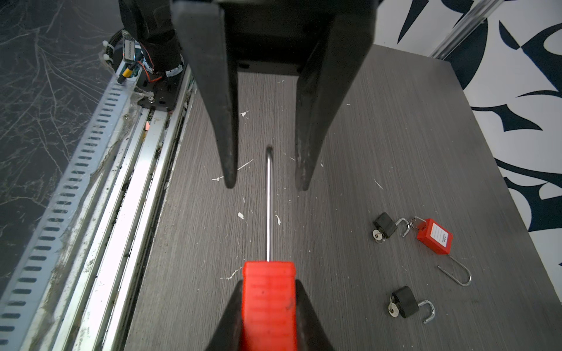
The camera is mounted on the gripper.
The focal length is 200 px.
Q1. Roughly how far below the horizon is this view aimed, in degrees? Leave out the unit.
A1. 61

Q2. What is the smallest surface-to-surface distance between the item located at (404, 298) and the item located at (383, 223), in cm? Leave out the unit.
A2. 6.9

